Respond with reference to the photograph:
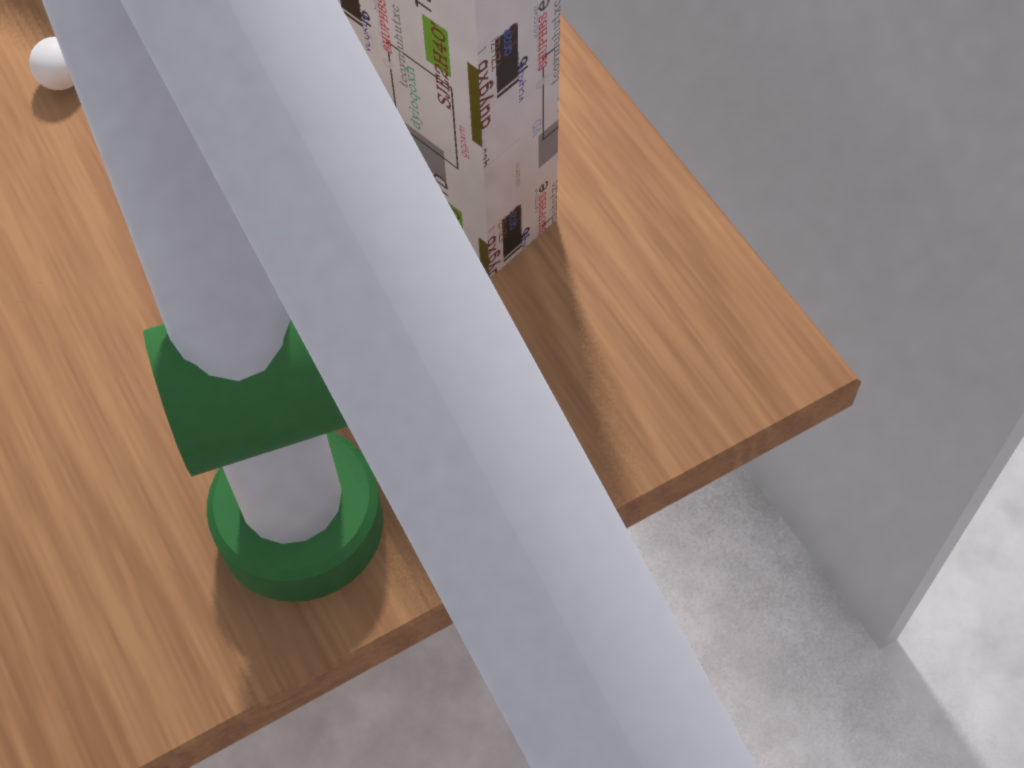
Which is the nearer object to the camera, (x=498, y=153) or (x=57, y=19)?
(x=57, y=19)

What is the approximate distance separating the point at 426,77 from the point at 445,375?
0.389m

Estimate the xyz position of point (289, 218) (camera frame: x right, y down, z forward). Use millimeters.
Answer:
(-53, -40, 341)

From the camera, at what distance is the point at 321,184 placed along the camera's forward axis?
0.338 m

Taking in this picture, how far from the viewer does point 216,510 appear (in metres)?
0.692

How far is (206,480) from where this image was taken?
0.740m

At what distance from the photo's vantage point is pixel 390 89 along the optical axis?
0.731 m

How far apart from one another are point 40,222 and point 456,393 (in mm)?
563

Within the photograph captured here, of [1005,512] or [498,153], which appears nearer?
[498,153]

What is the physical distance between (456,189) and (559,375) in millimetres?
113

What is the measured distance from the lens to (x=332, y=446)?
2.326 feet

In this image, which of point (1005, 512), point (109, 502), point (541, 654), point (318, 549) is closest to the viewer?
point (541, 654)

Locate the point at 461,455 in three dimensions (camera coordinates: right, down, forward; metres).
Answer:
(-0.012, 0.017, 0.333)

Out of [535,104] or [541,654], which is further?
[535,104]

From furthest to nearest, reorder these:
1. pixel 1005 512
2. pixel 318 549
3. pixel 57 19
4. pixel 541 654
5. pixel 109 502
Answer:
pixel 1005 512
pixel 109 502
pixel 318 549
pixel 57 19
pixel 541 654

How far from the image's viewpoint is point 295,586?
0.684 meters

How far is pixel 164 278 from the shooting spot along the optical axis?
0.533 m

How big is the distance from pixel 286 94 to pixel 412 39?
0.352m

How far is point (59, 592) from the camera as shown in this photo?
71.0 cm

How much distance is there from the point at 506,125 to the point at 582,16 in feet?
2.080

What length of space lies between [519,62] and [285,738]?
82.8 cm

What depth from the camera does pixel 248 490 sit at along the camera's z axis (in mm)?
638

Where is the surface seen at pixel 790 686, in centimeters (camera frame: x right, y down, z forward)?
(26.0, 28.3, 133.3)
